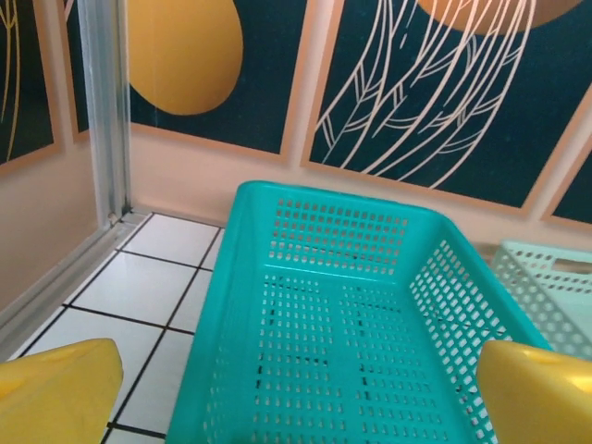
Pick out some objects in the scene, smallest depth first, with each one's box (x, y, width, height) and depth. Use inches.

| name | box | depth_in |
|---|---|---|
| teal plastic basket | [166, 182, 383, 262] | 16.0 |
| light green plastic basket | [492, 241, 100, 119] | 20.2 |

